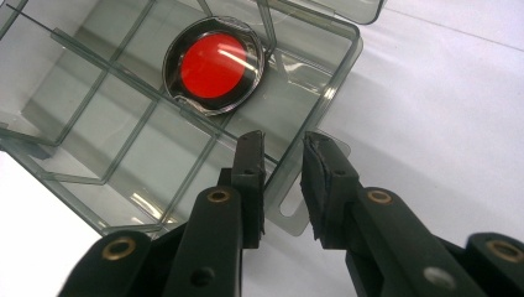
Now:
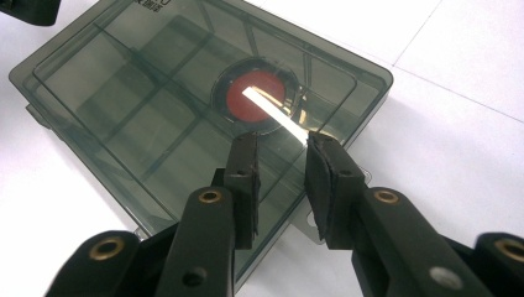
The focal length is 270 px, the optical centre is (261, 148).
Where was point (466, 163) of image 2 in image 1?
[463, 113]
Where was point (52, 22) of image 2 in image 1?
out of view
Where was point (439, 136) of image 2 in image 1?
[431, 85]
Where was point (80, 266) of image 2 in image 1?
on the gripper
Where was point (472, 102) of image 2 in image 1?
[468, 37]
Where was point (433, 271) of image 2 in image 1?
on the gripper
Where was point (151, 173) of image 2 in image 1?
[114, 171]
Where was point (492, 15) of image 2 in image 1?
out of view
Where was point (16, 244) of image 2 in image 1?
out of view
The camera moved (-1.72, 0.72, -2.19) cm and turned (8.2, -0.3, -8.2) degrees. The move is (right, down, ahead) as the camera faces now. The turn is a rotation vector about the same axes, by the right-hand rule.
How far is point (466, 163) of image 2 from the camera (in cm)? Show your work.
Same point in image 1: (463, 113)
Lens distortion: small
With the camera's turn undone = (463, 113) rotated by (-8.2, 0.3, 8.2) degrees = (465, 181)
Shift in y = 181 − 163 = 18 px
Pixels from centre = 181 − 148 = 33 px
Depth = (focal length × move down − pixels from centre × move ahead) / shift = (270 × 0.72 − 33 × (-2.19)) / 18 = (194.4 − (-72.27)) / 18 = 266.67 / 18 = 14.8 cm
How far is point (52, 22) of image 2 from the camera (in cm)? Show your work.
Same point in image 1: out of view, so can't triangulate
Estimated depth ≈ 16.6 cm
